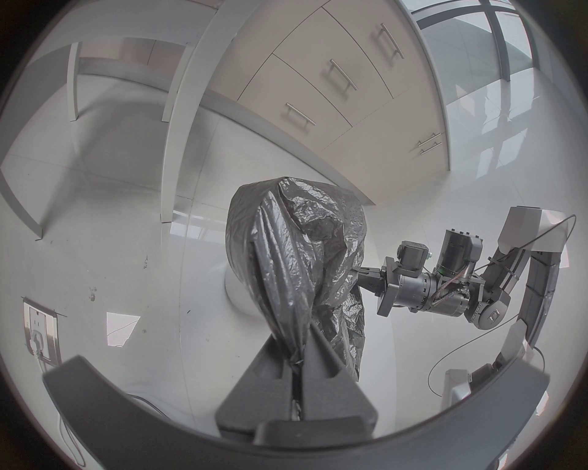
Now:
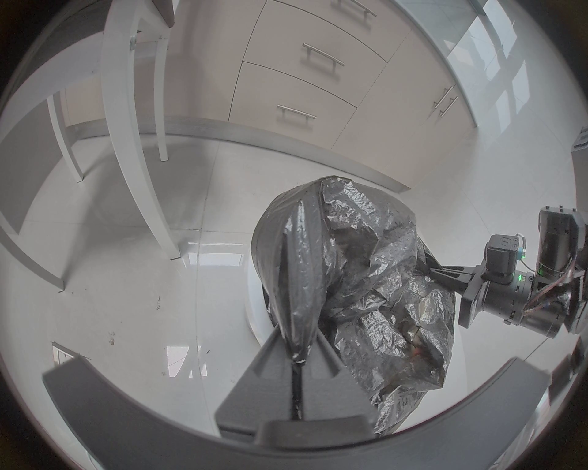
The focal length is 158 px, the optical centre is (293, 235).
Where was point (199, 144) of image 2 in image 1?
[201, 114]
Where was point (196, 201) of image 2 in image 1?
[191, 171]
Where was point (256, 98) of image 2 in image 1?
[270, 90]
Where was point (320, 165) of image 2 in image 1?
[304, 165]
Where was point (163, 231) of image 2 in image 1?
[172, 196]
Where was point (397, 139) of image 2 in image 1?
[376, 162]
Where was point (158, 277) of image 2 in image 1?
[147, 237]
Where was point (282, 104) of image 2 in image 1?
[290, 103]
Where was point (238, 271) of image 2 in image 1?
[222, 244]
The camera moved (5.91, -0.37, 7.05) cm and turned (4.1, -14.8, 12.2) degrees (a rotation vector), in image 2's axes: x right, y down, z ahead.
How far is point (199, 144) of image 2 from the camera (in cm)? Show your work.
Match in image 1: (201, 114)
Lens distortion: too large to triangulate
Depth by eye ≈ 52.5 cm
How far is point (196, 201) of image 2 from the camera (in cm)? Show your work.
Match in image 1: (191, 171)
Lens distortion: too large to triangulate
Depth by eye ≈ 40.2 cm
